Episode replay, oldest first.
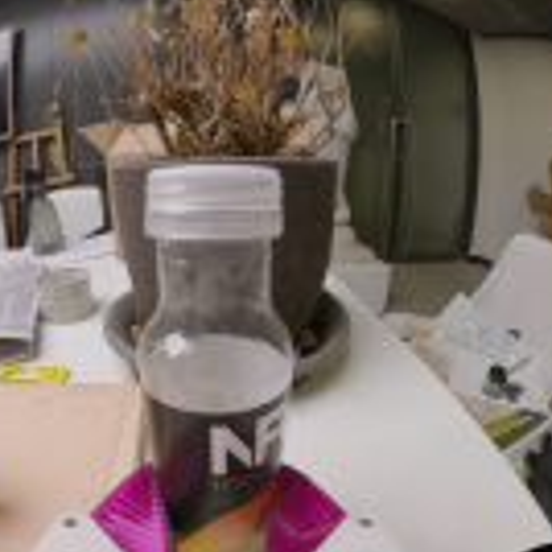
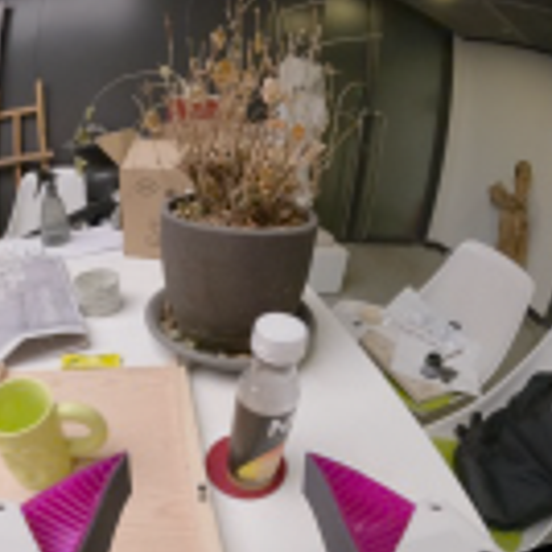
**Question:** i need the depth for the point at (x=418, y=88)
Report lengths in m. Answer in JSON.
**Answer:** {"estimate_m": 3.15}

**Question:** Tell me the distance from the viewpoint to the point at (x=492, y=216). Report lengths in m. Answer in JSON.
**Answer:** {"estimate_m": 3.40}

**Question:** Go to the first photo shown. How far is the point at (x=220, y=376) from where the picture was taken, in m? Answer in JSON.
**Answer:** {"estimate_m": 0.09}

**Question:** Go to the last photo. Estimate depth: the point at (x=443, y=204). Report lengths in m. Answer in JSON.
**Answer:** {"estimate_m": 3.86}

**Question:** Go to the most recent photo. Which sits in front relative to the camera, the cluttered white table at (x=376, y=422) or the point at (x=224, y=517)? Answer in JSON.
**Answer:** {"estimate": "point at (x=224, y=517)"}

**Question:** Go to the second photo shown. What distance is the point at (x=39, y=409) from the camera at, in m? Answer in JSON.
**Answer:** {"estimate_m": 0.29}

